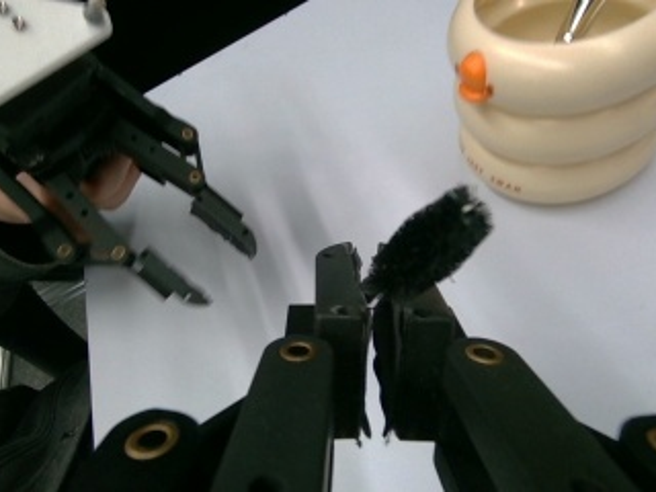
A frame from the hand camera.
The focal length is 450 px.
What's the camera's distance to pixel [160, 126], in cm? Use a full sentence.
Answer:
Measured from the camera, pixel [160, 126] is 22.2 centimeters away.
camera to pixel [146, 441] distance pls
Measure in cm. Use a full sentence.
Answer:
The camera sees pixel [146, 441] at a depth of 5.7 centimeters.
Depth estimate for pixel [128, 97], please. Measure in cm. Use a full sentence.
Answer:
Pixel [128, 97] has a depth from the camera of 21.7 centimeters.
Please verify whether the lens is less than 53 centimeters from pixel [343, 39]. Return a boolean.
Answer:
True
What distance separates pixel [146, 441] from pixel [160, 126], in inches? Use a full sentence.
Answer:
A string stretched from pixel [146, 441] to pixel [160, 126] would measure 7.7 inches.
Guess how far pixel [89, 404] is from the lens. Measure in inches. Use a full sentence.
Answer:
The z-distance from the camera to pixel [89, 404] is 13.9 inches.
